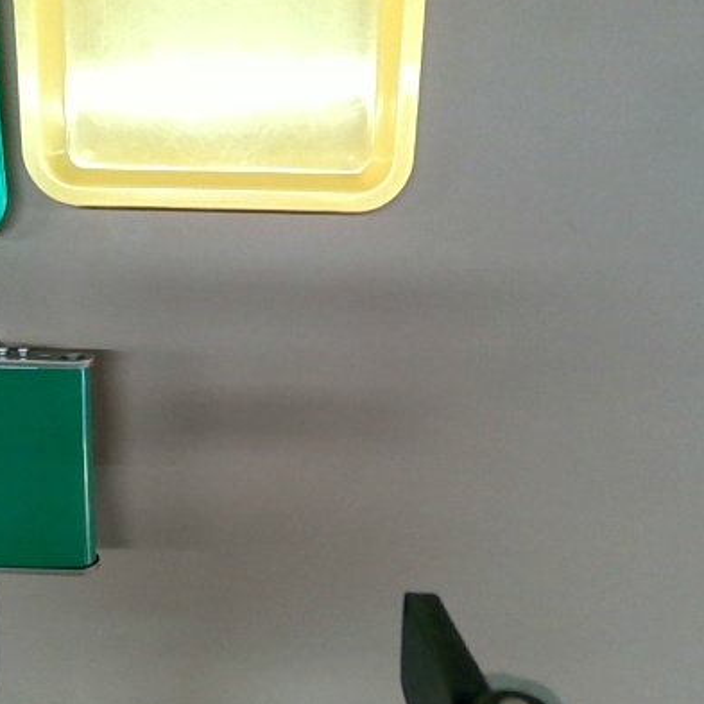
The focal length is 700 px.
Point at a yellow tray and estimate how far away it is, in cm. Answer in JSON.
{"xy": [214, 65], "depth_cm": 47.6}
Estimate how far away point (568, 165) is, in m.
0.49
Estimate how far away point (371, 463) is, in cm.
54.9
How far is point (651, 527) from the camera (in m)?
0.56
